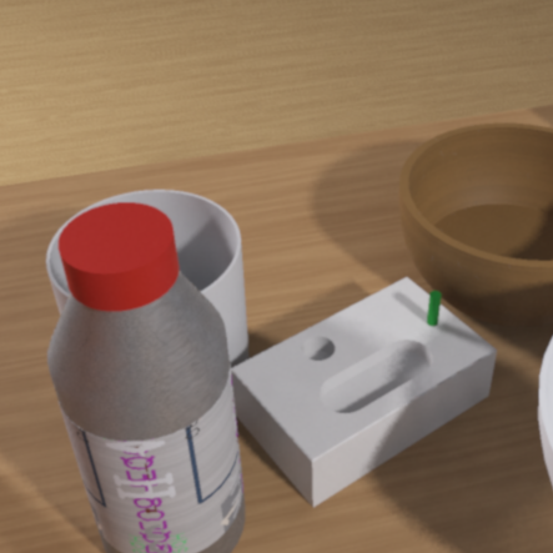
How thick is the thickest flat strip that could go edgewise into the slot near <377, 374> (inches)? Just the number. 0.7
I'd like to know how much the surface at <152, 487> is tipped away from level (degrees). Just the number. 90
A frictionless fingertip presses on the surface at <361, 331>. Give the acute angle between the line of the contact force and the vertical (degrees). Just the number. 0
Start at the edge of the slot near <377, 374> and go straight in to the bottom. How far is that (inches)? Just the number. 0.3
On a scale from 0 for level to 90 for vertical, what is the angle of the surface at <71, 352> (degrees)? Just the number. 64
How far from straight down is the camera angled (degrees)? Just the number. 49
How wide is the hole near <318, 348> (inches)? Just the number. 0.5
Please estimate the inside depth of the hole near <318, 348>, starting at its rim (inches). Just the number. 0.3
